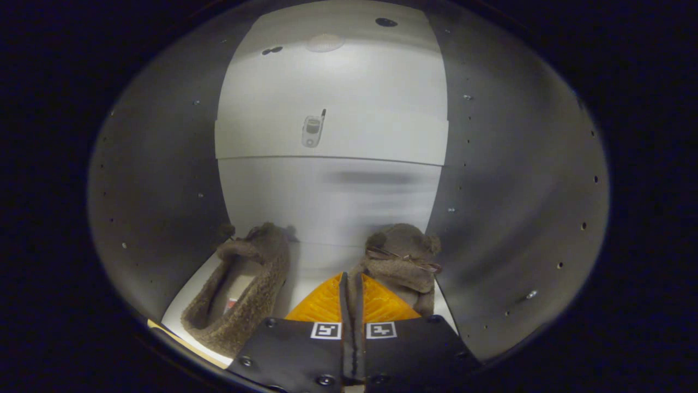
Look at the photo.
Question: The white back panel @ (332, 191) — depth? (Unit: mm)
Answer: Estimated at 242 mm.

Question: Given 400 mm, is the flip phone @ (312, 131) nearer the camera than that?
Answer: Yep

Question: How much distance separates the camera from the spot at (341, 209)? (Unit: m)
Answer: Estimated at 0.255 m.

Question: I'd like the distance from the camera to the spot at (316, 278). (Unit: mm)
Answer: About 199 mm from the camera.

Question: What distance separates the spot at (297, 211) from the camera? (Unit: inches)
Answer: About 10.2 in.

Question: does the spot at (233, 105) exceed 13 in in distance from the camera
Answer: Nope

